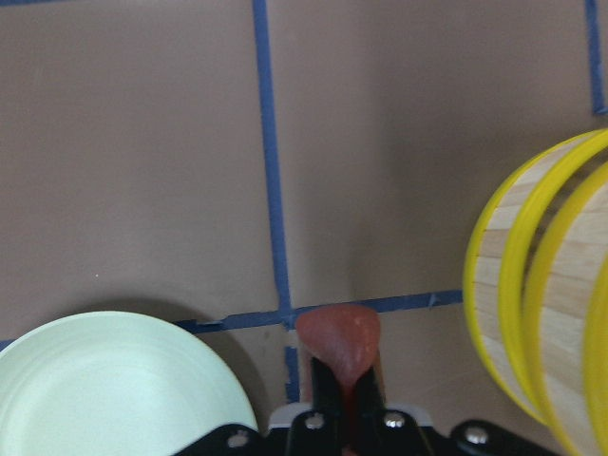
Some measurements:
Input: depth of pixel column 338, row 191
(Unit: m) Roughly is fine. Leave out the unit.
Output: 0.32
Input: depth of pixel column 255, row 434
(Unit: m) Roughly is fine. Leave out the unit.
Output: 0.11
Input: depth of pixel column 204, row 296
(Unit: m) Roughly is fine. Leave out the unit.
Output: 0.31
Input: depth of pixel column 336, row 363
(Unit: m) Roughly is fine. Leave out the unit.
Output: 0.15
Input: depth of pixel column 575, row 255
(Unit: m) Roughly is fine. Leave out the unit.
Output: 0.21
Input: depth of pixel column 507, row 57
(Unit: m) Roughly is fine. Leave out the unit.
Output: 0.32
